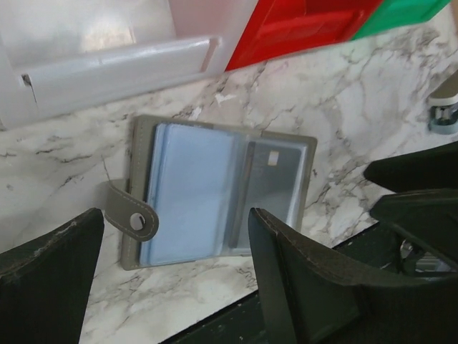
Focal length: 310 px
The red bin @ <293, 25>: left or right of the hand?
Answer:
right
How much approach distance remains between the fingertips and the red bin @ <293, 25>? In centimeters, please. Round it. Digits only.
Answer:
11
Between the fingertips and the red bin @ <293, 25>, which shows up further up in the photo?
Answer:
the red bin @ <293, 25>
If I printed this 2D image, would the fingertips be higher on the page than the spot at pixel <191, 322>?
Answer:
yes
